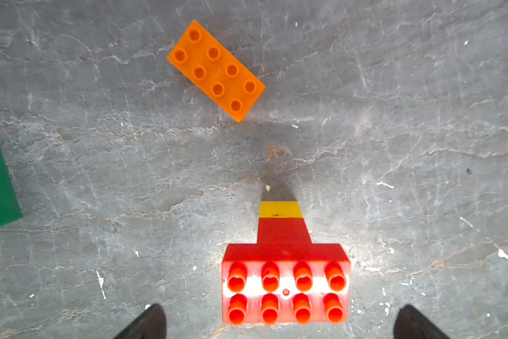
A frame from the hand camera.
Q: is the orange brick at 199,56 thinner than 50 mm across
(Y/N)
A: Y
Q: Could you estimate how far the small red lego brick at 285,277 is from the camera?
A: Somewhere near 125 mm.
